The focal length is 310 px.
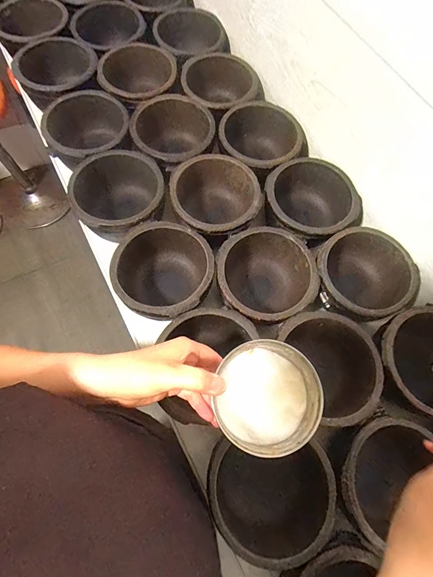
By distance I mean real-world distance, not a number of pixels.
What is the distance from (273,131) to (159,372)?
1.753ft

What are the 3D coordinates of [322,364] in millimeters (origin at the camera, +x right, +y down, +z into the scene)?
(152, 109, 440)

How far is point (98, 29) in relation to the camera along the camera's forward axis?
63.5 cm

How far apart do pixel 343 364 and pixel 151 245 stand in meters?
0.342

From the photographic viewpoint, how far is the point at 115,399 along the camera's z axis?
0.990 ft

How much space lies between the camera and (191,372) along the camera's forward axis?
277mm

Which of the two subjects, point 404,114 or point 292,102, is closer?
point 404,114

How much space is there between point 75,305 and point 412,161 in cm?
139.1

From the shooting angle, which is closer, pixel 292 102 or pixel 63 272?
pixel 292 102

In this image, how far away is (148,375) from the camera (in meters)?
0.285

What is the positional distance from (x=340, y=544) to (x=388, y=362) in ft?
0.710

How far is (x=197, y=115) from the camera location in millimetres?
560

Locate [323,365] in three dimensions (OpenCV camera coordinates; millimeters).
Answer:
(153, 110, 438)

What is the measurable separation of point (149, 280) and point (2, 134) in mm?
1350

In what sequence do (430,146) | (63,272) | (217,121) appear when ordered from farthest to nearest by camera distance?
1. (63,272)
2. (217,121)
3. (430,146)

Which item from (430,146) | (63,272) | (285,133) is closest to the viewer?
(430,146)

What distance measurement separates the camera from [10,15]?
0.622m

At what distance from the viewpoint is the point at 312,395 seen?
301 millimetres

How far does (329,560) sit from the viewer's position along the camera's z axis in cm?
32.8

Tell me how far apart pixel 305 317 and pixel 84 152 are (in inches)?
17.19

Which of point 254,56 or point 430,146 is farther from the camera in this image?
point 254,56

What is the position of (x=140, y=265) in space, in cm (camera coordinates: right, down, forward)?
(-12.8, -3.9, 51.4)

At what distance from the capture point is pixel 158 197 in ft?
1.574
